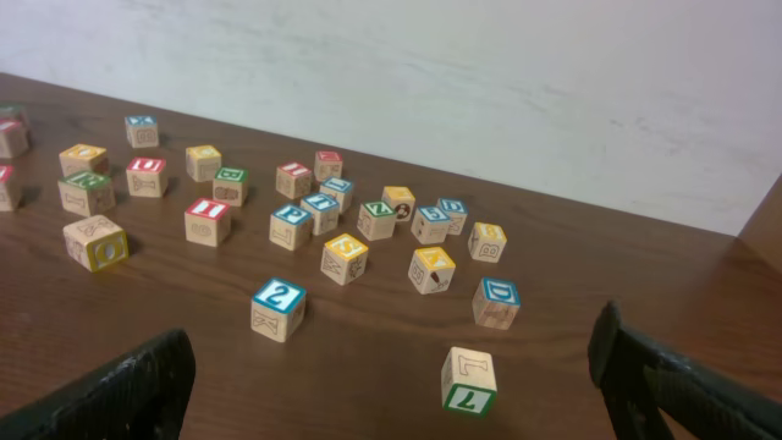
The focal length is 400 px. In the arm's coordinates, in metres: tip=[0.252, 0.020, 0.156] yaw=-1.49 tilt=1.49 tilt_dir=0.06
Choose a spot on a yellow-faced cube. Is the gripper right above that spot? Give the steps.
Yellow-faced cube: pixel (346, 252)
Where the gripper would land: below the image
Error right in the image ≈ -0.014 m
Error up in the image ≈ 0.224 m
Image right, in the arm's axes = (cos(yaw), sin(yaw)) = (cos(-1.49), sin(-1.49)) = (0.081, -0.997)
Image up, in the arm's axes = (-sin(yaw), cos(yaw)) = (0.997, 0.081)
Move = error right × image right + error up × image up = -0.014 × (0.081, -0.997) + 0.224 × (0.997, 0.081) = (0.222, 0.032) m
Target = tip + move = (0.252, 0.020) + (0.222, 0.032) = (0.474, 0.052) m
Length of the move = √(0.222² + 0.032²) = 0.224 m
Lined up (within 0.02 m)? 0.224 ≥ 0.02, so no
